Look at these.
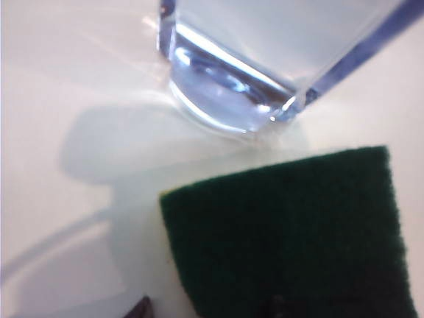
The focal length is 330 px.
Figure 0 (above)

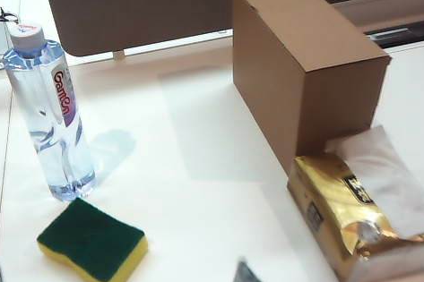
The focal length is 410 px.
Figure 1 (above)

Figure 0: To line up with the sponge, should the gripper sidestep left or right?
Right.
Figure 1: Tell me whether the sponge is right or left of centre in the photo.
Left.
